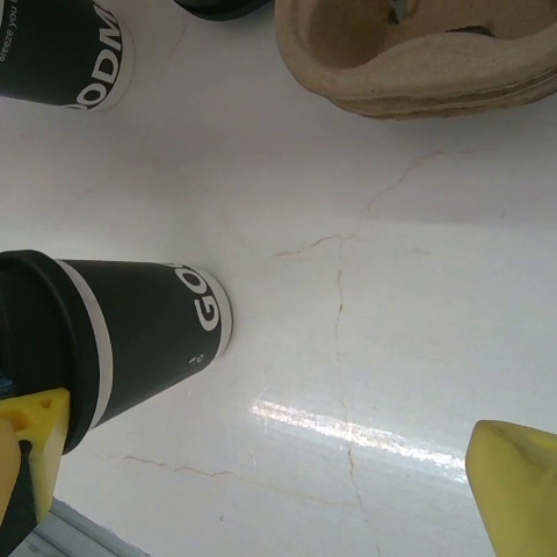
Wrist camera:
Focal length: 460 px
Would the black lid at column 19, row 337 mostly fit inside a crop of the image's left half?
yes
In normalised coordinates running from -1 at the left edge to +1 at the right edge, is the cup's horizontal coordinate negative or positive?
negative
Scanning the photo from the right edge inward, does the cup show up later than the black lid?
no
